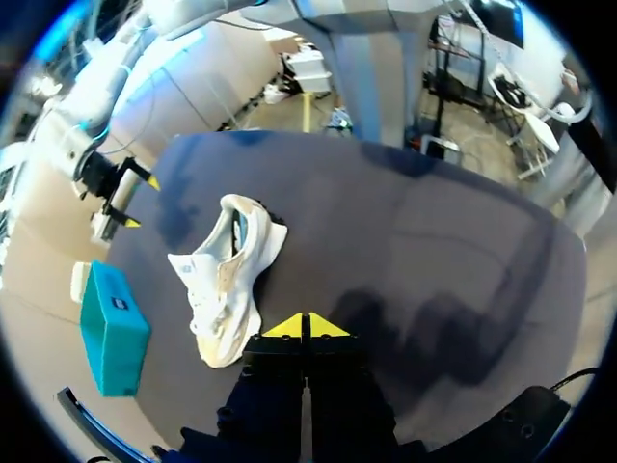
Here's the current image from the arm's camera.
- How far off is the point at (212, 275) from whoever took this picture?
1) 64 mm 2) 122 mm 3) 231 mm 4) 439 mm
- 3)
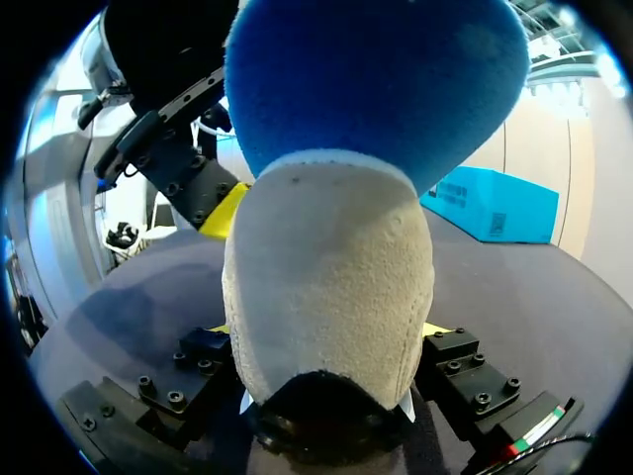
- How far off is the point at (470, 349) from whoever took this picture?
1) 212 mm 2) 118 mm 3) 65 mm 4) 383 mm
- 3)
